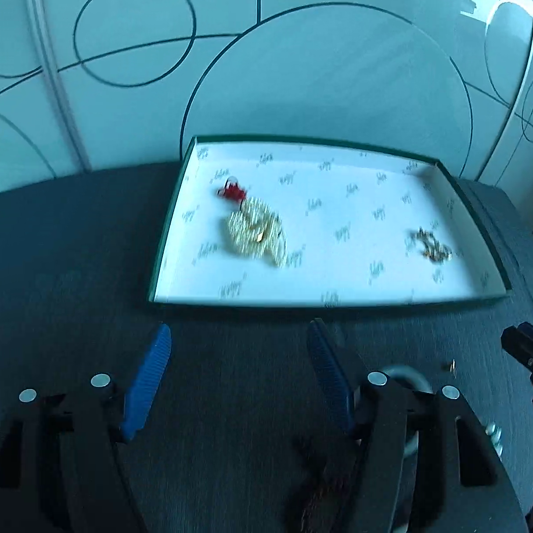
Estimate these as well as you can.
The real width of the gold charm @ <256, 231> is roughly five centimetres.
